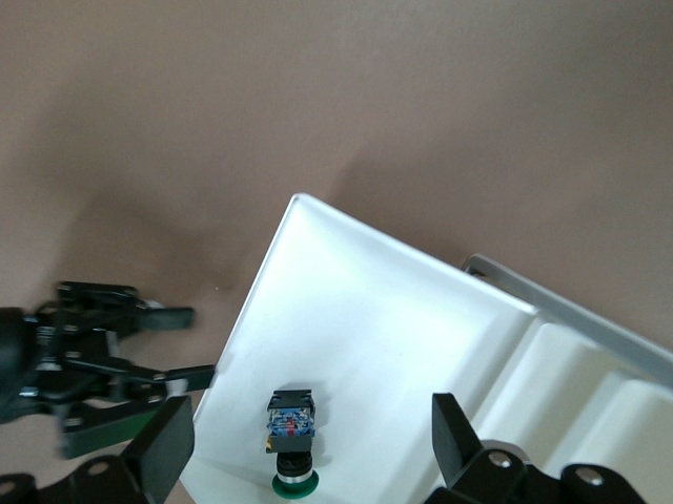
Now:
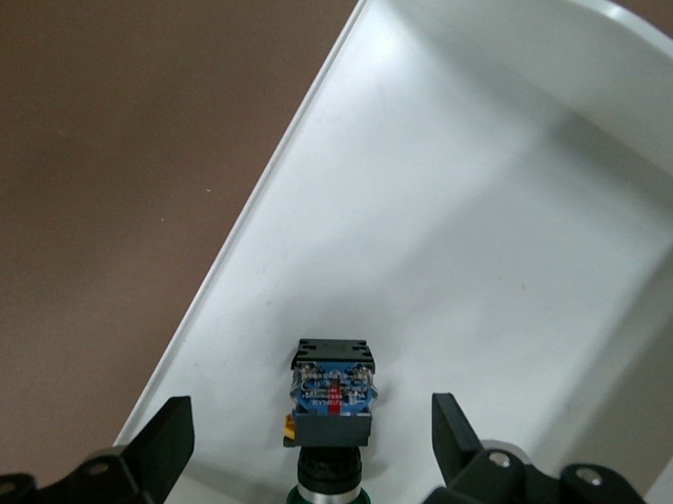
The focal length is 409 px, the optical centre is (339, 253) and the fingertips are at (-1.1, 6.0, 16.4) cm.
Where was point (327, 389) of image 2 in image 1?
[285, 423]
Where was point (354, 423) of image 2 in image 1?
[303, 439]
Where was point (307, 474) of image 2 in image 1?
[280, 466]
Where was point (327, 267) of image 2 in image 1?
[285, 351]
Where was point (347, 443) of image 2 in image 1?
[301, 449]
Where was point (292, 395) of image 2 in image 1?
[268, 426]
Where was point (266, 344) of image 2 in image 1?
[254, 396]
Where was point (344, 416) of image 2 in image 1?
[296, 436]
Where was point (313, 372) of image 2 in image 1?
[278, 414]
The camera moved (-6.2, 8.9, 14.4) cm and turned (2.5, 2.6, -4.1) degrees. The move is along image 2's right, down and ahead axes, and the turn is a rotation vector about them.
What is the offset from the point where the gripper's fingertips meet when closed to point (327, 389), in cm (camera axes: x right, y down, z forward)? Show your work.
In image 1: (285, 423)
Lens distortion: small
Corrected for the turn = (285, 423) rotated by (-2.5, -2.6, 4.1) degrees = (252, 441)
Disparity in x = 252 - 327 = -75 px
Pixels from centre = 252 - 339 = -87 px
Depth = (focal length * move right - pixels from centre * move ahead) / disparity = (409 * (-6.2) - (-87) * 14.4) / (-75) = (-2535.8 - (-1252.8)) / (-75) = -1283 / (-75) = 17.1 cm
Right of the camera = (x - centre x) * depth / focal length = (327 - 339) * 17.1 / 409 = -0.5 cm
Down from the camera = (y - centre y) * depth / focal length = (389 - 253) * 17.1 / 409 = 5.7 cm
Offset = (right, down, depth) - fingertips = (-0.5, 5.7, 17.1) - (-1.1, 6.0, 16.4) = (0.6, -0.3, 0.7) cm
Between the fingers? maybe
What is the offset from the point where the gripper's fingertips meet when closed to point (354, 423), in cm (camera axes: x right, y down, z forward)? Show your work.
In image 1: (303, 439)
Lens distortion: small
Corrected for the turn = (303, 439) rotated by (-2.5, -2.6, 4.1) degrees = (269, 458)
Disparity in x = 269 - 354 = -85 px
Pixels from centre = 269 - 339 = -70 px
Depth = (focal length * move right - pixels from centre * move ahead) / disparity = (409 * (-6.2) - (-70) * 14.4) / (-85) = (-2535.8 - (-1008)) / (-85) = -1527.8 / (-85) = 18.0 cm
Right of the camera = (x - centre x) * depth / focal length = (354 - 339) * 18.0 / 409 = 0.7 cm
Down from the camera = (y - centre y) * depth / focal length = (423 - 253) * 18.0 / 409 = 7.5 cm
Offset = (right, down, depth) - fingertips = (0.7, 7.5, 18.0) - (-1.1, 6.0, 16.4) = (1.8, 1.5, 1.6) cm
Between the fingers? maybe
